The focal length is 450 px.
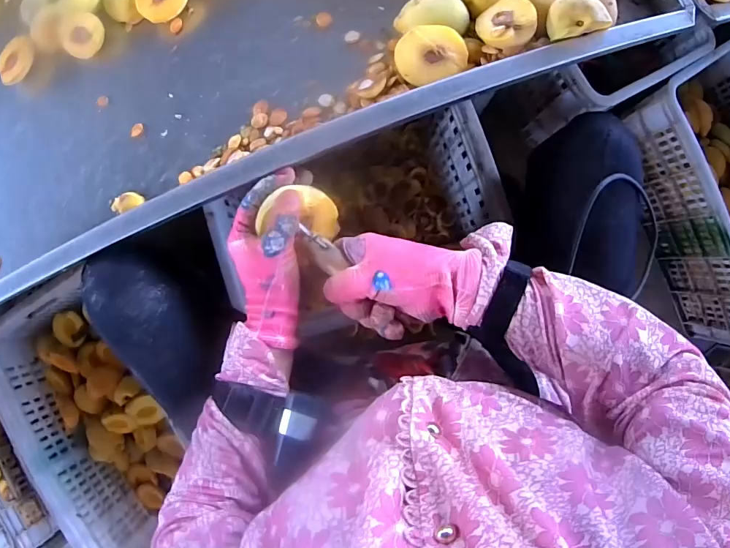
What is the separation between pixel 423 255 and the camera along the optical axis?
33.9 centimetres

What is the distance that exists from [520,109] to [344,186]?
358 millimetres

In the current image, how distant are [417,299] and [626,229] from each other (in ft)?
0.782

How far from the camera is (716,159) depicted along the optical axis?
720 millimetres

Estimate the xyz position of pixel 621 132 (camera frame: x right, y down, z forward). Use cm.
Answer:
(26.0, -13.4, 38.3)

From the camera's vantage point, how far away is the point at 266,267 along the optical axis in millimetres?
357

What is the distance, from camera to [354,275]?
343mm

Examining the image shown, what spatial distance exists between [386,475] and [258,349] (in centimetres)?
16.3

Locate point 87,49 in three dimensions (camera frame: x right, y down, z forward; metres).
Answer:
(-0.328, -0.259, 0.409)

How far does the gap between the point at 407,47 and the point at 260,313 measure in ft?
0.870

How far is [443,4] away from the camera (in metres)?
0.379

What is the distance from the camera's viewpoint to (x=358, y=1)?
420mm

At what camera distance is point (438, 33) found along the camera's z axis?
36.2 cm

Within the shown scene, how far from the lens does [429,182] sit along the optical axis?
0.738m

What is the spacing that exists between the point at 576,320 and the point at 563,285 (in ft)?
0.108

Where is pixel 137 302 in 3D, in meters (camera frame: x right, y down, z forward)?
(-0.205, 0.030, 0.372)

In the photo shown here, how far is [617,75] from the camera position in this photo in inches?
32.17
